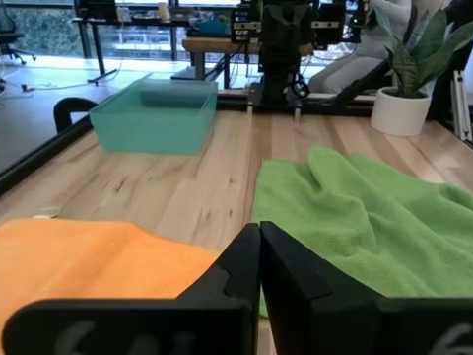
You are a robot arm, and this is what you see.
### If the green towel at (x=405, y=231) were pushed a little toward the left edge of the frame, would it get farther from the centre? Answer in JSON.
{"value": "no"}

### Which half of the frame is the better place to drop a tool that must not touch the part of the green towel at (x=405, y=231), right or left? Answer in JSON.
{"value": "left"}

